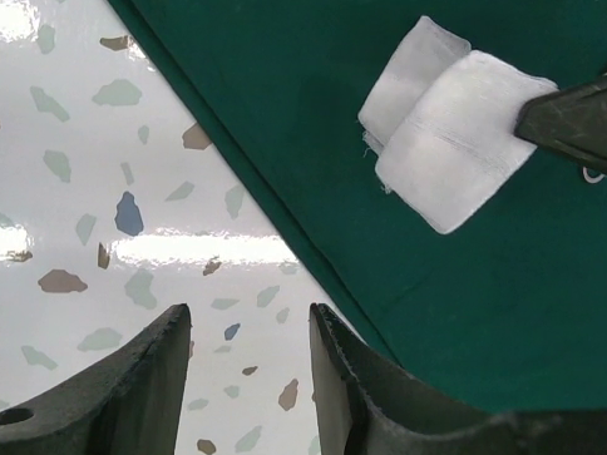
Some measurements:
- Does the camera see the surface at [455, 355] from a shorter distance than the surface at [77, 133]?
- No
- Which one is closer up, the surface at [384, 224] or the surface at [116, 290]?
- The surface at [116, 290]
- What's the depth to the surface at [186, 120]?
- 22.8 centimetres
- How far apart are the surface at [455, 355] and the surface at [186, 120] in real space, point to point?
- 23.5 centimetres
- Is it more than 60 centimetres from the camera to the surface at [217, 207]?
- No
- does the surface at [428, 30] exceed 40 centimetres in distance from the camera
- No
